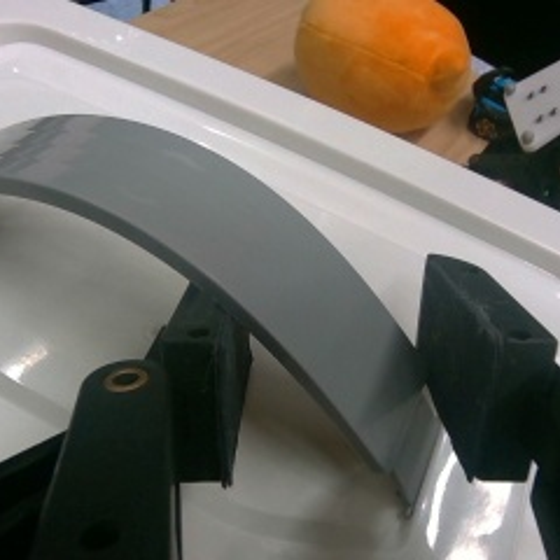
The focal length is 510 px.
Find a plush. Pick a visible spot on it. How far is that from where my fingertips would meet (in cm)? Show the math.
Where the fingertips would meet: pixel (332, 314), depth ≈ 11.4 cm
Plush: pixel (383, 52), depth ≈ 37.1 cm
Forward = object depth - fingertip depth = 37.1 - 11.4 = 25.7 cm
Right of the fingertips ≈ 6.0 cm
Down from the fingertips ≈ -17.5 cm
Straight-line distance = √(forward² + right² + down²) = √(25.7² + 6.0² + (-17.5)²) = 31.7 cm
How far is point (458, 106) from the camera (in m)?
0.479
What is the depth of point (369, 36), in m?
0.371
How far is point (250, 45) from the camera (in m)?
0.525
